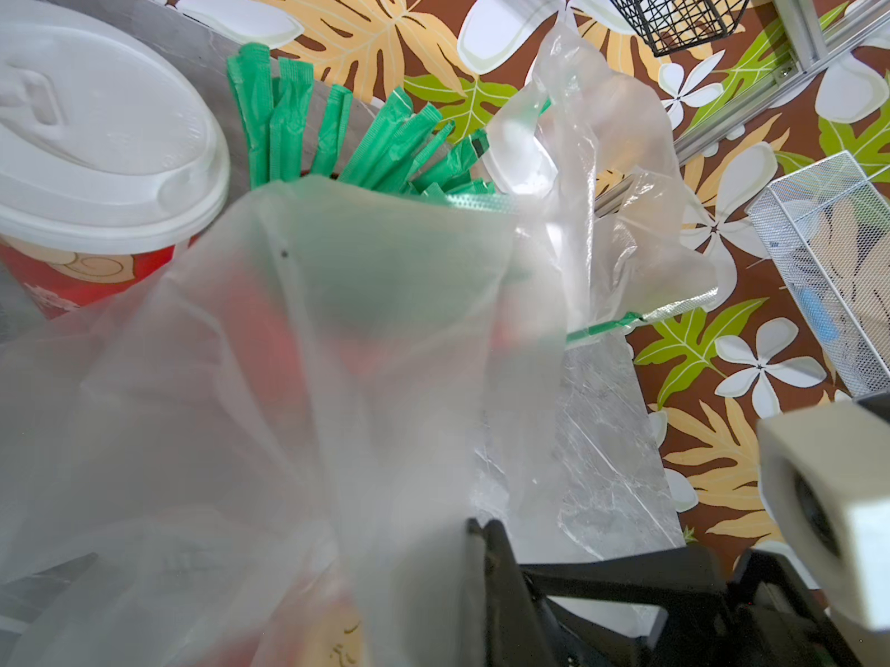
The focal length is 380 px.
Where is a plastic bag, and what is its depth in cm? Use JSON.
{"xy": [630, 269], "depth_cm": 28.2}
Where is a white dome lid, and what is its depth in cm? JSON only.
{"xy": [89, 155], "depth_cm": 12.7}
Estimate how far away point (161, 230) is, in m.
0.142
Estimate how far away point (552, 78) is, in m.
0.219
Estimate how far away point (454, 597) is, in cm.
6.9
